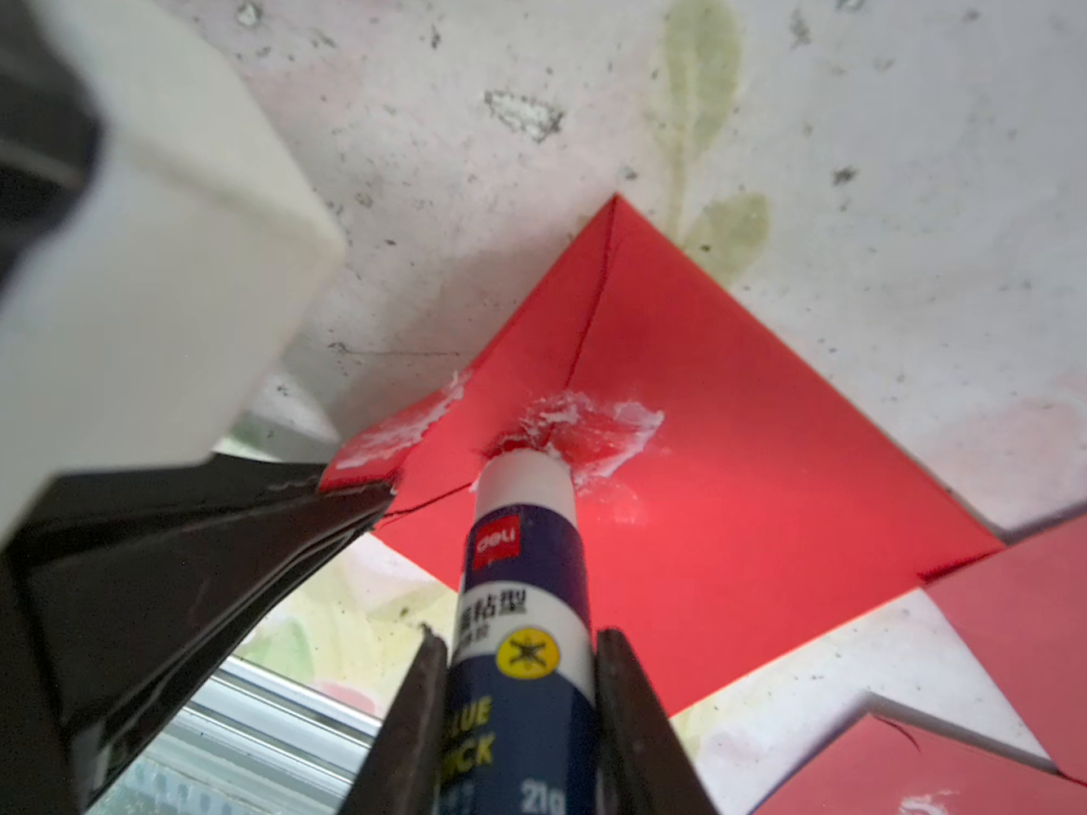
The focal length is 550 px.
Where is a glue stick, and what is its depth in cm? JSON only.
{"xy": [518, 752], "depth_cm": 7.0}
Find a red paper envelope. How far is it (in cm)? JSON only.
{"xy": [763, 520], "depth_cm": 13.0}
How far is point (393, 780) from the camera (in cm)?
6.1
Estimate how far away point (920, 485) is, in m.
0.118
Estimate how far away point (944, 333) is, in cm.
10.4
